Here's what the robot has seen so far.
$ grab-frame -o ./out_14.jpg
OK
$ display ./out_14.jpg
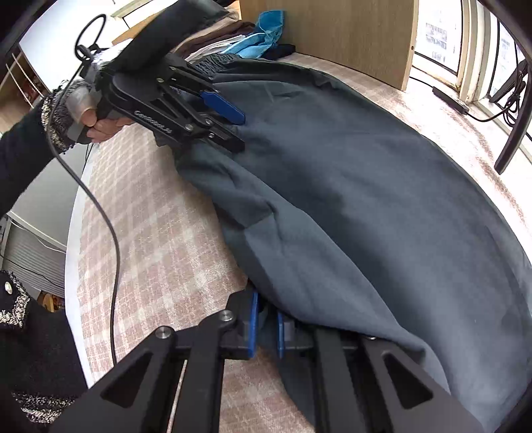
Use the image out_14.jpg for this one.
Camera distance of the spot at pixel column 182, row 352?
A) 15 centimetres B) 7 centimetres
B

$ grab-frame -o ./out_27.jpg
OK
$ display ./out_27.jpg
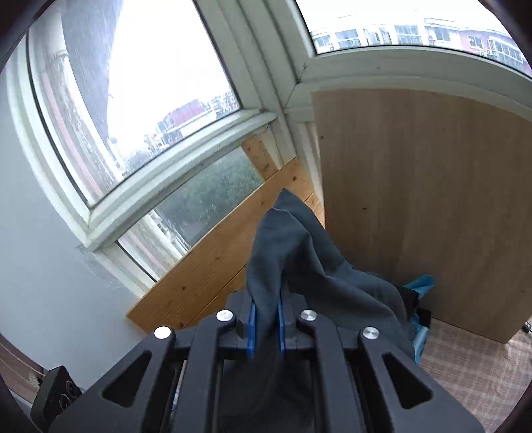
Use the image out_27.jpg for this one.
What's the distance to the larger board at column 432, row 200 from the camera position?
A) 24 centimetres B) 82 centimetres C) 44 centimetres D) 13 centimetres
A

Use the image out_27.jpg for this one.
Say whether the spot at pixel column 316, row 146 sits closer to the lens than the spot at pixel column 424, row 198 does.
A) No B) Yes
A

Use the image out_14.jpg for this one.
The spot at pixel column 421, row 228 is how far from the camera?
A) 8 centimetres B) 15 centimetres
B

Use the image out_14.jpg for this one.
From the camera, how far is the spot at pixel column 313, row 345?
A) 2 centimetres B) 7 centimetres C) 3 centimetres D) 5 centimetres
B

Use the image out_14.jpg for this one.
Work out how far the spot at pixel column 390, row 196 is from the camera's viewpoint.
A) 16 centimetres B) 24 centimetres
A

